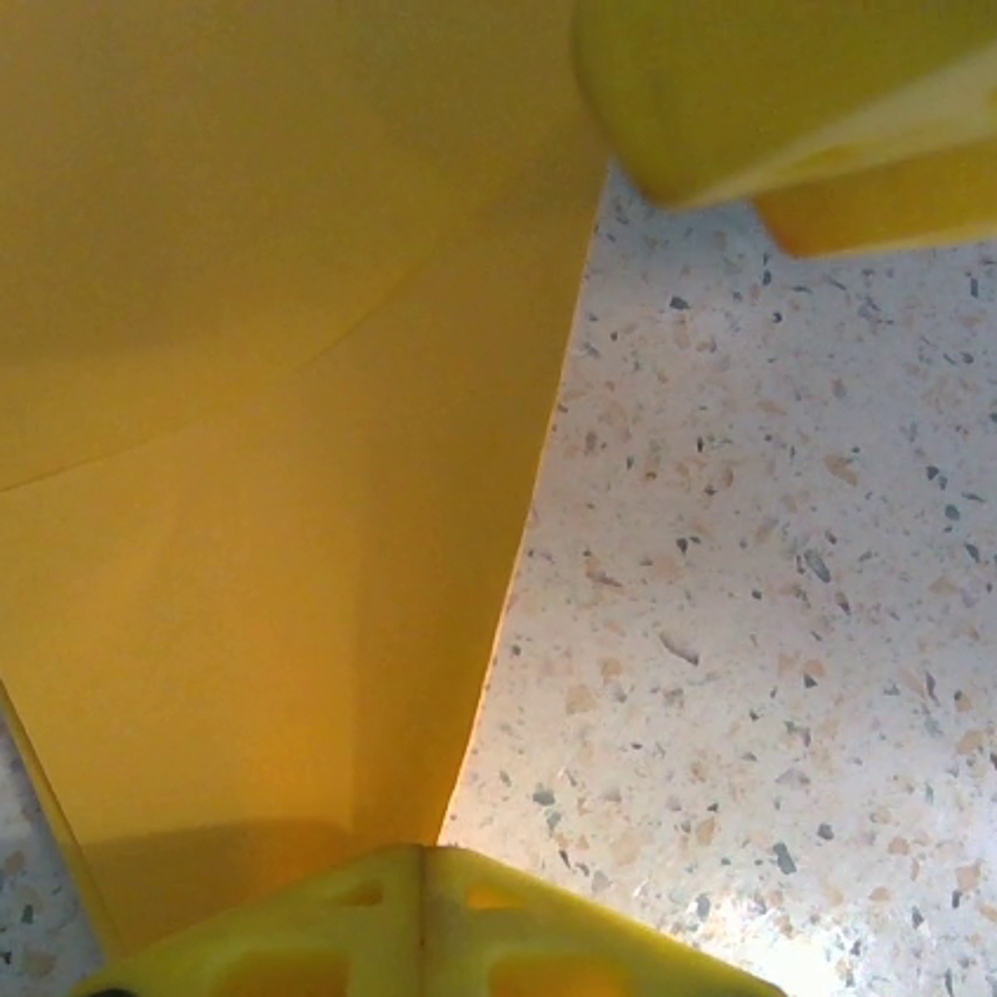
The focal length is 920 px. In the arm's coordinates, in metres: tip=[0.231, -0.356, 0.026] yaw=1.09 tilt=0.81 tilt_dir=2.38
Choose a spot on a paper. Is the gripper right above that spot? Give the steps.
Paper: pixel (203, 281)
Where the gripper would land: (390, 895)
Gap right in the image ~ -0.027 m
Gap up in the image ~ 0.074 m
Image right, in the arm's axes = (cos(yaw), sin(yaw)) = (cos(1.09), sin(1.09)) = (0.462, 0.887)
Image up, in the arm's axes = (-sin(yaw), cos(yaw)) = (-0.887, 0.462)
Move = gap right * image right + gap up * image up = -0.027 * (0.462, 0.887) + 0.074 * (-0.887, 0.462) = (-0.078, 0.010) m
Goal = tip + move = (0.231, -0.356) + (-0.078, 0.010) = (0.153, -0.346) m
Length of the move = sqrt((-0.078)**2 + 0.010**2) = 0.079 m
Lined up (within 0.02 m)? 0.079 >= 0.02, so no
